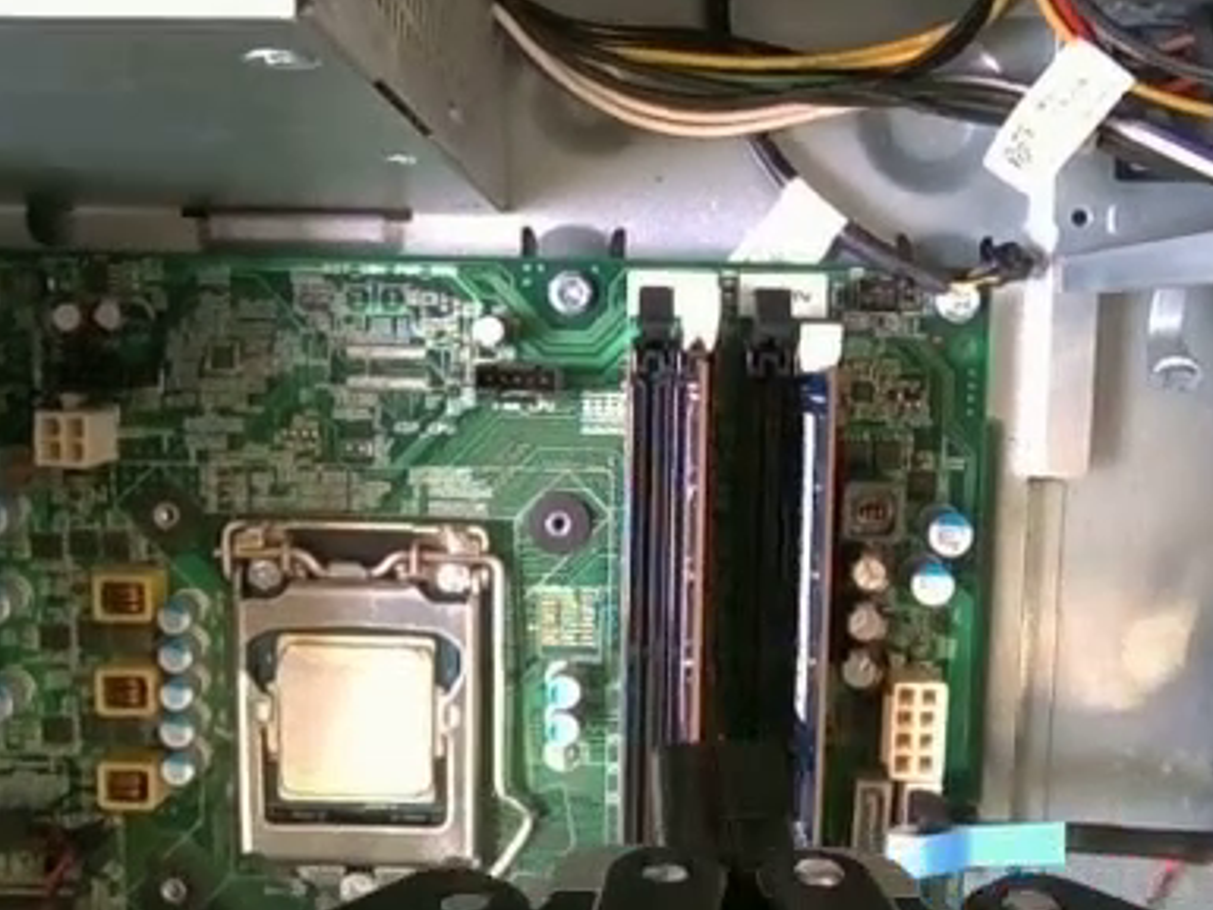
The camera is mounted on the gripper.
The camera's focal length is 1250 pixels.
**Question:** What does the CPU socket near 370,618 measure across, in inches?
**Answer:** 1.9 in

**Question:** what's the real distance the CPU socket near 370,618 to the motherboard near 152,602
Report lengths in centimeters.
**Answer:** 4.1 cm

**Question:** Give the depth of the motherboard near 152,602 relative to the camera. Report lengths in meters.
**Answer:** 0.233 m

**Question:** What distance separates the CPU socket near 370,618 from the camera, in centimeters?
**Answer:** 23.4 cm

